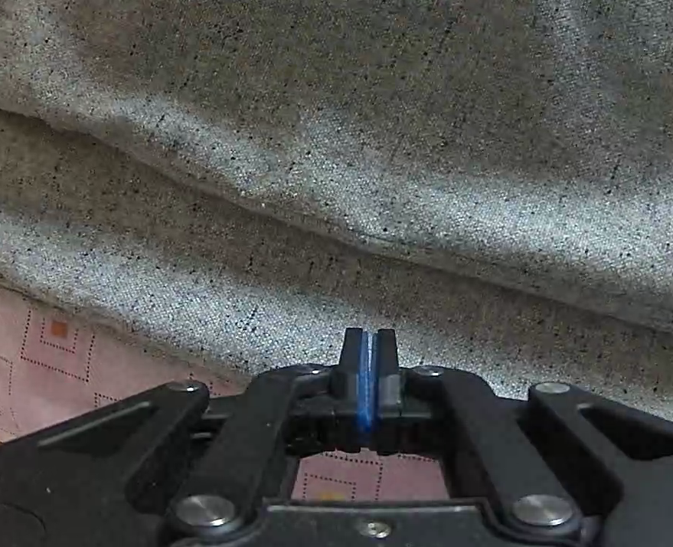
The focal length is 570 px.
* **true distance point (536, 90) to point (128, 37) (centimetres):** 15
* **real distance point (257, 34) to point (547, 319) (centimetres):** 14
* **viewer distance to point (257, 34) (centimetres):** 19
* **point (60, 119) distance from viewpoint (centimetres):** 19
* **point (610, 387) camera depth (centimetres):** 17
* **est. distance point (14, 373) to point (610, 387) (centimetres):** 23
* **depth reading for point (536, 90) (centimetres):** 18
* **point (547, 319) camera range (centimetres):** 17
